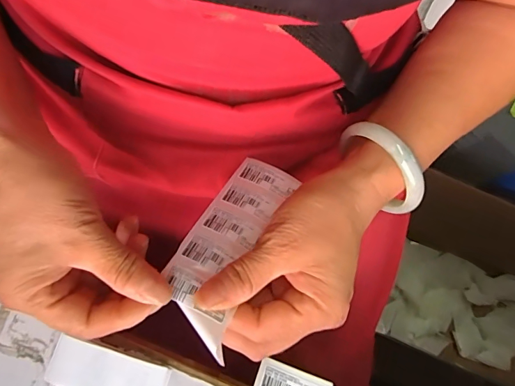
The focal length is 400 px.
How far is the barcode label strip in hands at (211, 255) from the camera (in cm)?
26.0
